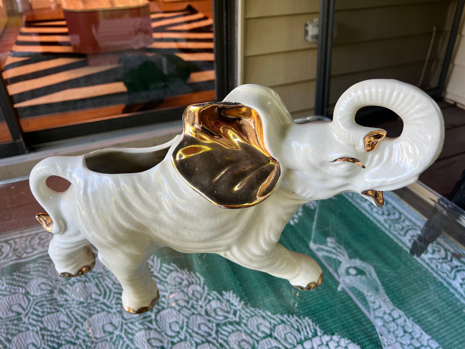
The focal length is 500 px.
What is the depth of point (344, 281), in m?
0.578
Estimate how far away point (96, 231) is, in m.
0.425
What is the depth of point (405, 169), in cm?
37.3
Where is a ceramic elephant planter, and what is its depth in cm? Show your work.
Position in the image: (231, 183)
Endpoints: (52, 233), (443, 127)
Size in the image = √((443 − 52)² + (233 − 127)²) = 405 px
Physical size ≈ 33.0 cm
Distance from the camera = focal length × physical size ÷ size in the image = 500 × 33.0 ÷ 405 = 40.7 cm
